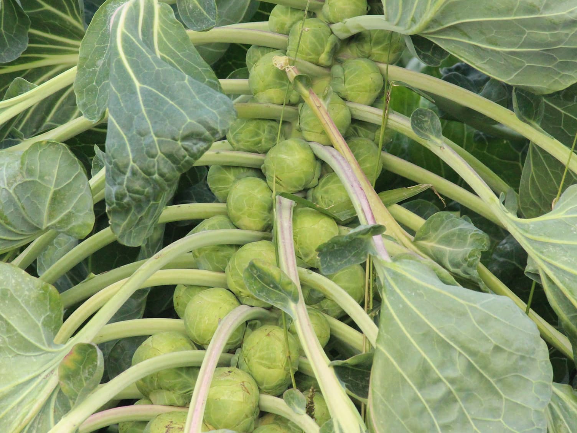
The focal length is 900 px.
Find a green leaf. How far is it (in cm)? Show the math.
Position in the image: (452, 243)
Edge pixels: (423, 224), (479, 260)
Size in pixels = √((479 − 423)² + (260 − 224)²) = 67 px
Physical size ≈ 3.6 cm
Distance = focal length × physical size ÷ size in pixels = 900 × 3.6 ÷ 67 = 48.4 cm
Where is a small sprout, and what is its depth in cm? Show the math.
Position in the image: (168, 375)
Edge pixels: (155, 334), (180, 405)
Size in pixels = √((180 − 155)² + (405 − 334)²) = 75 px
Physical size ≈ 4.1 cm
Distance = focal length × physical size ÷ size in pixels = 900 × 4.1 ÷ 75 = 49.2 cm
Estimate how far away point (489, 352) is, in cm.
41.4
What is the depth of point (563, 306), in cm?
46.6
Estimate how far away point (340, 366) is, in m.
0.448
